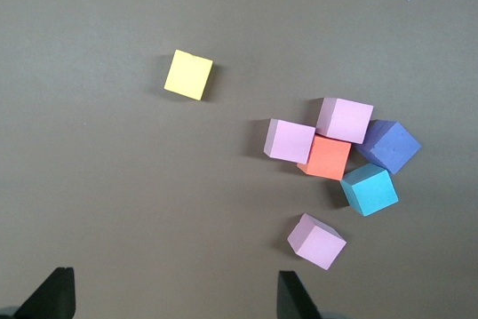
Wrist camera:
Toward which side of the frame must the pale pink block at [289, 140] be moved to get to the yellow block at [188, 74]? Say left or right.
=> left
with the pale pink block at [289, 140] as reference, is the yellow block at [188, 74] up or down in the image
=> up
